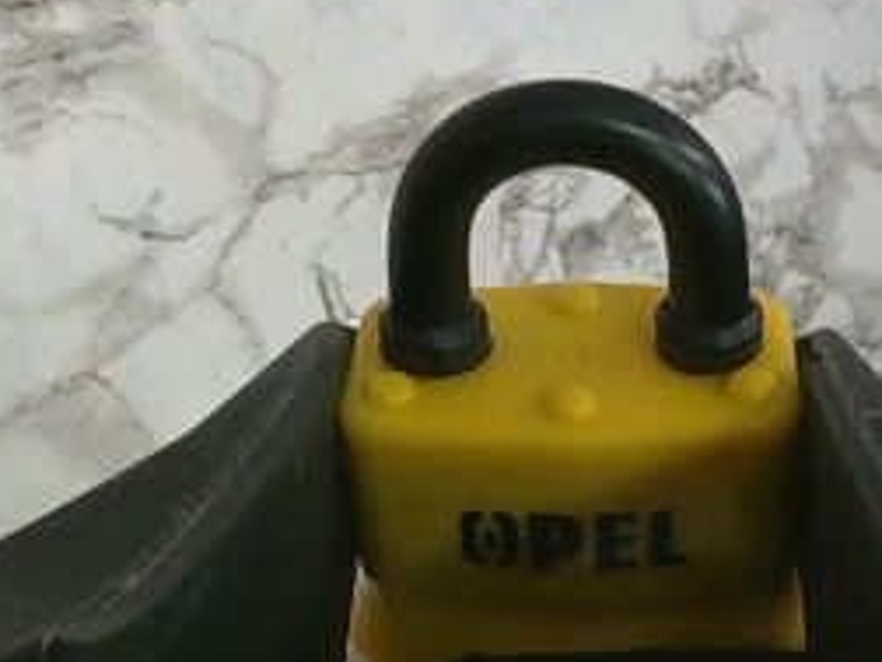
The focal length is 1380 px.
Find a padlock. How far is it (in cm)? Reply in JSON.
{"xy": [572, 453], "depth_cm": 12.3}
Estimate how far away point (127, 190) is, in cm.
34.5
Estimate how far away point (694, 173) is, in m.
0.12
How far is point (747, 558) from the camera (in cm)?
13.1
